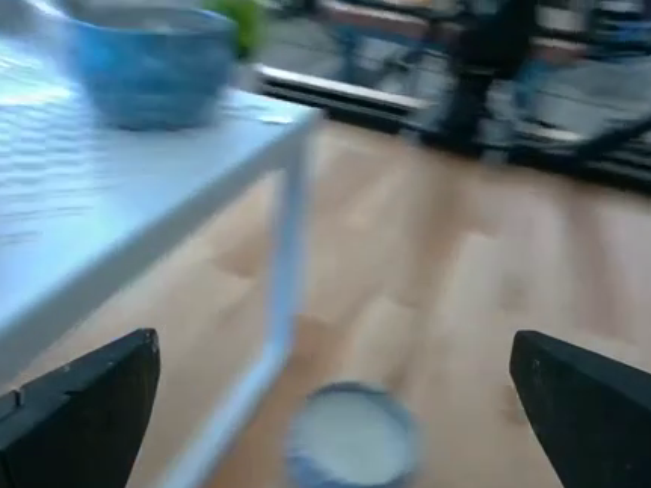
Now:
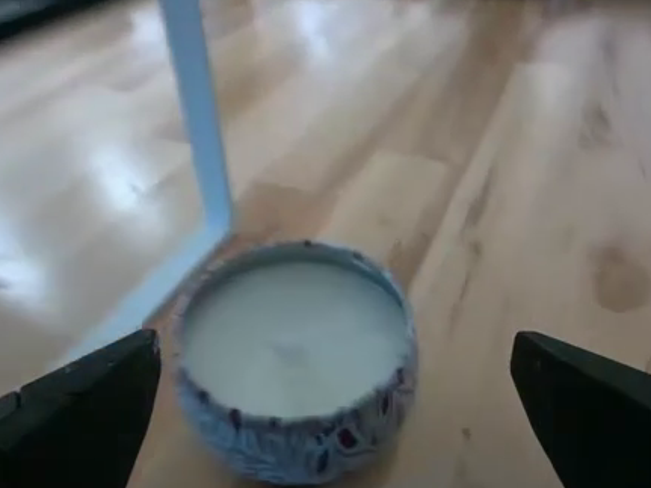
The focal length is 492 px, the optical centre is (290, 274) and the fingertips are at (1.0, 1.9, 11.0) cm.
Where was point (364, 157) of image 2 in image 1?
[367, 299]
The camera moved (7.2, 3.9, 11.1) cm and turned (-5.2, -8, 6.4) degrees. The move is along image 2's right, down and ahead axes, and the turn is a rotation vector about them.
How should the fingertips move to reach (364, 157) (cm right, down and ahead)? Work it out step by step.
Same point in image 1: (367, 299)
Lens distortion: small
Without the rotation = (367, 299) rotated by (5.2, 8, -6.4) degrees = (439, 241)
Parallax in y = 241 - 157 = 84 px
Pixels from centre = 241 - 274 = -33 px
Depth = (focal length * move down - pixels from centre * move ahead) / parallax = (492 * 3.9 - (-33) * 11.1) / 84 = (1918.8 - (-366.3)) / 84 = 2285.1 / 84 = 27.2 cm
Right of the camera = (x - centre x) * depth / focal length = (364 - 290) * 27.2 / 492 = 4.1 cm
Down from the camera = (y - centre y) * depth / focal length = (157 - 274) * 27.2 / 492 = -6.5 cm
Offset = (right, down, depth) - fingertips = (4.1, -6.5, 27.2) - (1.0, 1.9, 11.0) = (3.1, -8.4, 16.2) cm
Between the fingers? no
